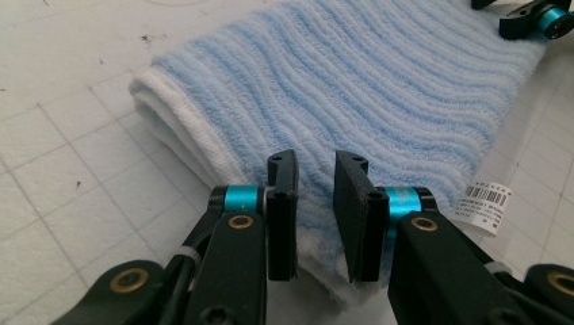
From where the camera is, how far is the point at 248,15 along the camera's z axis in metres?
0.15

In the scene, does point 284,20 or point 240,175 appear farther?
point 284,20

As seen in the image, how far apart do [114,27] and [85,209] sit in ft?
0.35

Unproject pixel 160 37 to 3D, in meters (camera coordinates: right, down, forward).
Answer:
(-0.070, -0.069, 0.160)

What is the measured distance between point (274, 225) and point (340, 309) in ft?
0.14

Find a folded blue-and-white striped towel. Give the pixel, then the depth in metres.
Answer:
[351, 87], 0.146 metres

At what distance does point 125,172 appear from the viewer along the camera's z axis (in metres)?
0.11

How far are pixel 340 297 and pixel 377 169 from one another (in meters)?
0.05

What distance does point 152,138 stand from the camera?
0.12 m

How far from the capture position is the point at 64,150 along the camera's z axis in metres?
0.11

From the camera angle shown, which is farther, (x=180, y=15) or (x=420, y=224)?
(x=180, y=15)

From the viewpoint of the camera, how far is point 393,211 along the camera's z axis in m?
0.08

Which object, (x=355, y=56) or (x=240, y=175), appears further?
(x=355, y=56)

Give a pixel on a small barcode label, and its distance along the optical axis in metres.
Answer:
(483, 197), 0.140 metres

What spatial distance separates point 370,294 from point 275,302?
3.2 centimetres

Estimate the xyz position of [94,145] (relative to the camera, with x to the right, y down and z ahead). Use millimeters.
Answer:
(-77, -7, 117)

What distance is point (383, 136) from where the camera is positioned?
12.8 centimetres

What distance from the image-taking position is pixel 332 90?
0.459 feet

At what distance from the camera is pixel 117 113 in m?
0.13
